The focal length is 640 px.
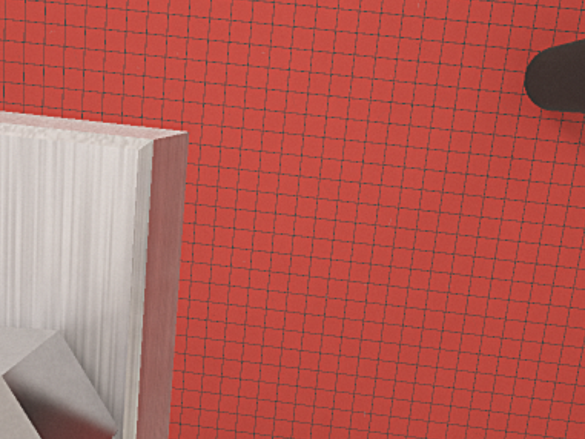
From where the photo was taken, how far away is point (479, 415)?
1.004m

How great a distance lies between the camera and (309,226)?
3.189 feet

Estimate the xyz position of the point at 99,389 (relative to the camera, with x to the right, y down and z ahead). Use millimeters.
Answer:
(-37, 32, 123)

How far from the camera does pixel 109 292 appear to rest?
0.119 meters

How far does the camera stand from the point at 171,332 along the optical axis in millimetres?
145

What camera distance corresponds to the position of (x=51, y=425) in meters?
0.107

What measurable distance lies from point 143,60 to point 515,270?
633mm

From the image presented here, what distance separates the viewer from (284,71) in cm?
93.2

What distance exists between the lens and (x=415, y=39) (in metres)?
0.908

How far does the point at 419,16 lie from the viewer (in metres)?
0.901

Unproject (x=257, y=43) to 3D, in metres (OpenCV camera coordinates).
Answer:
(-0.051, -0.254, 0.929)

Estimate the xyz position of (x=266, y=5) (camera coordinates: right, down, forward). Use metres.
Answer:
(-0.038, -0.306, 0.917)

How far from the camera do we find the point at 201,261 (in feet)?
3.273
